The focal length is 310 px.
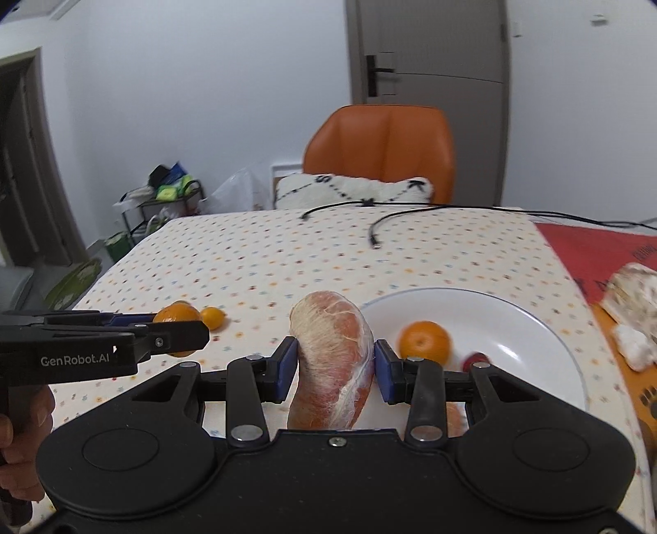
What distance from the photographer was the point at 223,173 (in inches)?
69.89

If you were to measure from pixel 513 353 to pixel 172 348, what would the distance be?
25.2cm

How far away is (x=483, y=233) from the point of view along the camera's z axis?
1.402 ft

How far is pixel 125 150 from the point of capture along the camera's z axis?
1715mm

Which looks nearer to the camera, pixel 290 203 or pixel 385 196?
pixel 385 196

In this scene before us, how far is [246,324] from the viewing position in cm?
30.7

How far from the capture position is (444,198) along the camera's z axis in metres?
0.749

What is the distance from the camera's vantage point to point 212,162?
5.708 ft

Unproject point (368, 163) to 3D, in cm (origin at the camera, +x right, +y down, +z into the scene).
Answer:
(9.4, -33.6, 90.5)

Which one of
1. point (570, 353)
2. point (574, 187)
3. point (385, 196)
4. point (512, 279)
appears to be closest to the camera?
point (570, 353)

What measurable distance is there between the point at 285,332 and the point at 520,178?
1.546 metres

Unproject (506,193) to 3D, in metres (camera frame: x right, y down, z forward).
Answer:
(0.978, -0.454, 1.545)

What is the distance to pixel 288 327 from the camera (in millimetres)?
299

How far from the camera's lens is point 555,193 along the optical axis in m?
1.017

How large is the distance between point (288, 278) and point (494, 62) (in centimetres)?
167.5

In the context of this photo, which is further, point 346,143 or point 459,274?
point 346,143

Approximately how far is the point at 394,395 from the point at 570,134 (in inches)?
49.92

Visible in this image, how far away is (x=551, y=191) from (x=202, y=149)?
6.322 ft

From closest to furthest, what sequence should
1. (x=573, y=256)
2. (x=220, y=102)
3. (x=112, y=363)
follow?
(x=112, y=363)
(x=573, y=256)
(x=220, y=102)

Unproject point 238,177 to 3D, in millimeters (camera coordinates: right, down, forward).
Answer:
(-542, -518, 1568)

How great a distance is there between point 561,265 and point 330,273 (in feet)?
1.038

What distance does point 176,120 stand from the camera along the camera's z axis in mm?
1589

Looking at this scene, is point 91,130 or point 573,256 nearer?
point 573,256
